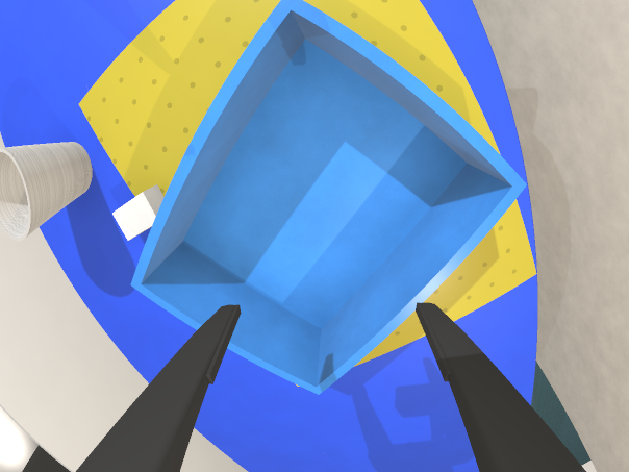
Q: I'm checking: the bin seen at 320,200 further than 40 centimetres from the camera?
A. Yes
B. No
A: B
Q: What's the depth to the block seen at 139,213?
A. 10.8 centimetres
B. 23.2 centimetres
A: B
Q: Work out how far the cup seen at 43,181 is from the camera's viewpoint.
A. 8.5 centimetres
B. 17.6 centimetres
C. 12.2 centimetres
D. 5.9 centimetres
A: B
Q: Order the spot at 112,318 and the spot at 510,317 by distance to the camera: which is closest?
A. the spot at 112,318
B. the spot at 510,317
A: B
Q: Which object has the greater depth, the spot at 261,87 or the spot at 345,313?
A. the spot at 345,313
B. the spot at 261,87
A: A
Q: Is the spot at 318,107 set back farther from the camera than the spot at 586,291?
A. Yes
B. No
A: B
